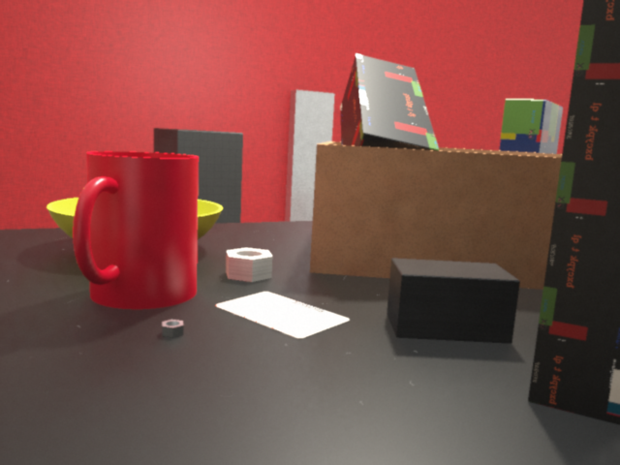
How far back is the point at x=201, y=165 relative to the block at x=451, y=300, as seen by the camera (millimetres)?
Something like 1442mm.
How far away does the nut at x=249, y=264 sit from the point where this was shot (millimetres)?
Roughly 455mm.
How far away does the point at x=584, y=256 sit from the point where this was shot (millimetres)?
I'd estimate 248mm.
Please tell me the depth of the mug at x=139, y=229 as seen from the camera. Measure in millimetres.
Around 364mm.
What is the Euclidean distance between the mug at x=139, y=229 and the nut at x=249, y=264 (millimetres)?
Just about 116mm.
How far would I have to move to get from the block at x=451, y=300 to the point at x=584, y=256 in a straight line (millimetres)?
It's about 106mm.
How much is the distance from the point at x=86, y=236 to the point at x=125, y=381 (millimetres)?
Roughly 107mm.
